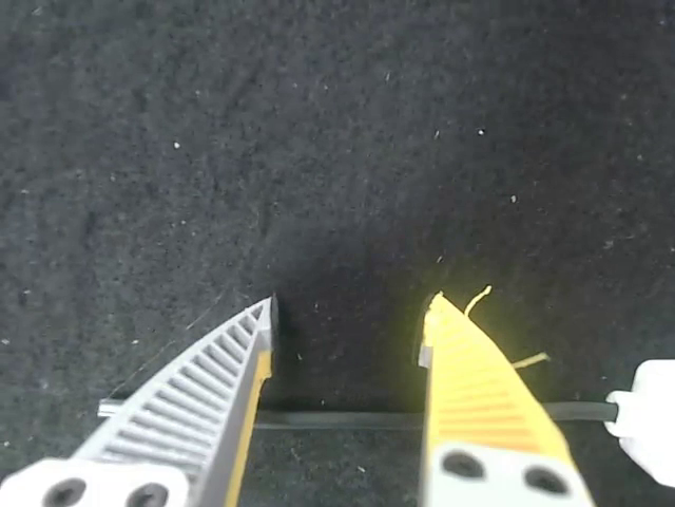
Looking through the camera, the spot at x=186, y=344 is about 0.120 m away.
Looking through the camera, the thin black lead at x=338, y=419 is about 0.124 m away.
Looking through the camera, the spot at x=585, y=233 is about 0.124 m away.
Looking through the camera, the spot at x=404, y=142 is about 0.116 m away.
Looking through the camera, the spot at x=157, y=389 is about 0.090 m away.
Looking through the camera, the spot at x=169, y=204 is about 0.114 m away.
